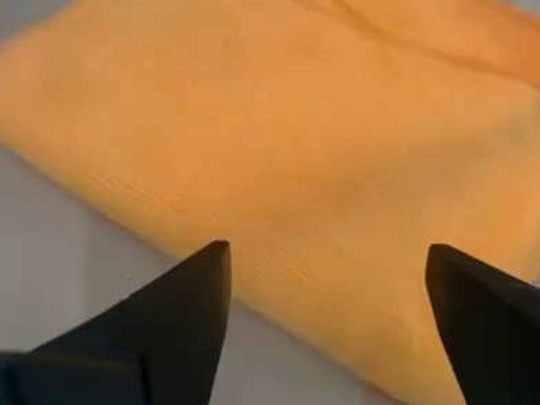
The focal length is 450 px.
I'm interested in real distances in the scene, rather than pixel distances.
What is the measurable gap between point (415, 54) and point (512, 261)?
0.10m

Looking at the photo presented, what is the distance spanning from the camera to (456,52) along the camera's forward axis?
19.8 centimetres

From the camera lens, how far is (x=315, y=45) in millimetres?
193

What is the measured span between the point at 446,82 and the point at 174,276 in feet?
0.51

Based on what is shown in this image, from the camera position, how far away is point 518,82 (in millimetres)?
194

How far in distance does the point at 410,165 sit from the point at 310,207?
0.04 metres

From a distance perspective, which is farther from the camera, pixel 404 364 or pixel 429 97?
pixel 429 97

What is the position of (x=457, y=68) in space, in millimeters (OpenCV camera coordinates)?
(82, -59, 193)

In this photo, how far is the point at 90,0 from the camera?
0.627ft

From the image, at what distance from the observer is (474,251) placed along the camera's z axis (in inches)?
6.70

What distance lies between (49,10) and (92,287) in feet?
0.39

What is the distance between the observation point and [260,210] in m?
0.17

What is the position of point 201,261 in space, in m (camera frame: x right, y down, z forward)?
(-0.014, 0.012, 0.093)

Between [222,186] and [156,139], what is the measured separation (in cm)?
3.3

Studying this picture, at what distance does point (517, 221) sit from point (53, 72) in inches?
7.60

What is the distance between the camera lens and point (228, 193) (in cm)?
17.2

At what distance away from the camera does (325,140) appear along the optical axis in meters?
0.18

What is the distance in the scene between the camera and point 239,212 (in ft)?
0.56

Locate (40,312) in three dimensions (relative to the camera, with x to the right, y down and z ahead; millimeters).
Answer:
(-79, 38, 157)
